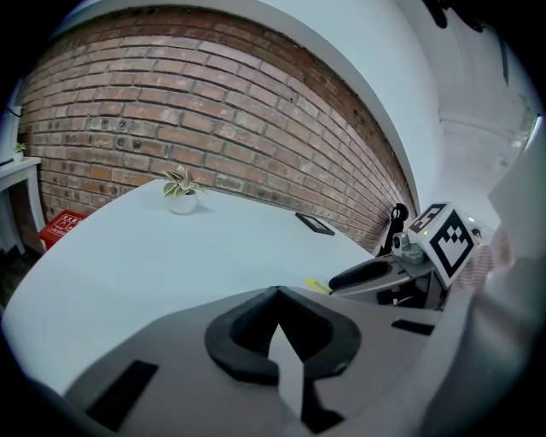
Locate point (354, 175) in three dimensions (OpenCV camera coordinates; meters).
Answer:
(0.475, -0.264, 0.668)

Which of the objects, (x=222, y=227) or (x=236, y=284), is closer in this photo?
(x=236, y=284)

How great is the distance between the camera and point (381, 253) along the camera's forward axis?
41.96 inches

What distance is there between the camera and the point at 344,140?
1.777ft

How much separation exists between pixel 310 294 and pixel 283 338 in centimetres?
8.2

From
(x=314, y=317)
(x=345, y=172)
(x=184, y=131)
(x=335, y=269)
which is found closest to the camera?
(x=314, y=317)

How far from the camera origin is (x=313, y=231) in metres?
0.436

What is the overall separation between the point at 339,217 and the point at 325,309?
803 millimetres

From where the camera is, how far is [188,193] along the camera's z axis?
0.215 meters

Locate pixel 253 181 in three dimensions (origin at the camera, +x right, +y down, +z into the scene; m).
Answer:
(-0.079, -0.150, 0.485)

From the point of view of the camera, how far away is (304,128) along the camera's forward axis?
1.499 feet

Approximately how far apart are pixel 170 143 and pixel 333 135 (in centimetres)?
66.4

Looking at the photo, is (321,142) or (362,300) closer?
(362,300)

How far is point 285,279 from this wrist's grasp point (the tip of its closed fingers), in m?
0.082

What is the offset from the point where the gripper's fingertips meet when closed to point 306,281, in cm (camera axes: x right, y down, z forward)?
(4.5, 4.7, 8.5)

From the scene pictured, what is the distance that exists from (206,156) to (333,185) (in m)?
0.608

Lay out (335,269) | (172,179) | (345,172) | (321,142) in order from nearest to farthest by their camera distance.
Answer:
(172,179) < (335,269) < (321,142) < (345,172)

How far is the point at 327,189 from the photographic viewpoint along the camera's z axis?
63.6 centimetres

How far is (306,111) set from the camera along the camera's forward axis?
0.424 meters

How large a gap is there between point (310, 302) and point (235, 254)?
0.144 meters

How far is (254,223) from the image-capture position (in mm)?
324

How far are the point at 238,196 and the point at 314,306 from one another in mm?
473

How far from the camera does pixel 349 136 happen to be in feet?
1.771

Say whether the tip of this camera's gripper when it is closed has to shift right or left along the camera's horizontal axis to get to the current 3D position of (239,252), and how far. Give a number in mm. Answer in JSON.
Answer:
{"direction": "left", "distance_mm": 64}

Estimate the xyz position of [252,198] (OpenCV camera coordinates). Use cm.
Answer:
(-8.9, -8.7, 51.4)

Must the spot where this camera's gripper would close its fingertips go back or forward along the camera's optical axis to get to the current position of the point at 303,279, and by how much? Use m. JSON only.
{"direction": "forward", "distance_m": 0.086}

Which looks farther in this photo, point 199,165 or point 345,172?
point 345,172
